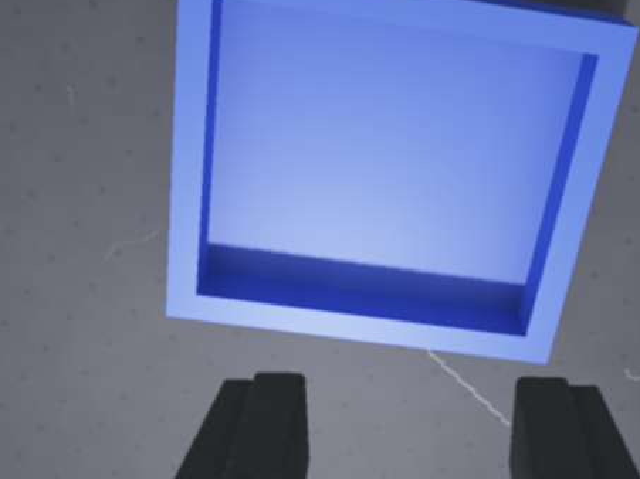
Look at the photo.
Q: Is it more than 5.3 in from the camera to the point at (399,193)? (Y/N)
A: Y
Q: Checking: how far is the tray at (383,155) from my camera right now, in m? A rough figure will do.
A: 0.20 m
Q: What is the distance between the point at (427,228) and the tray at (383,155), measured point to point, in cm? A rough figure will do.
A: 2 cm
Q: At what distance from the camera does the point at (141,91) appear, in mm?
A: 203 mm
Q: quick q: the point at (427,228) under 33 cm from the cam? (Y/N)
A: Y
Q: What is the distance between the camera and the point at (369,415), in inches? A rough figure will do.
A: 9 in
